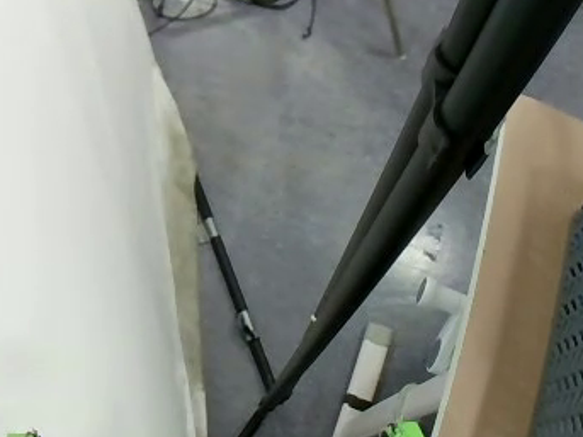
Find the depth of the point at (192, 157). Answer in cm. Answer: Close to 148.1 centimeters.
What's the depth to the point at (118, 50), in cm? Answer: Close to 100.4 centimeters.
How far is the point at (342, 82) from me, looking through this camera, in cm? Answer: Depth: 163.1 centimeters.
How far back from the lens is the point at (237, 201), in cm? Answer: Somewhere near 145.6 centimeters.
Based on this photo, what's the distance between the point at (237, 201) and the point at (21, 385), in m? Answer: 1.042 meters
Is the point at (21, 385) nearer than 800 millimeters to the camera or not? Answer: Yes.
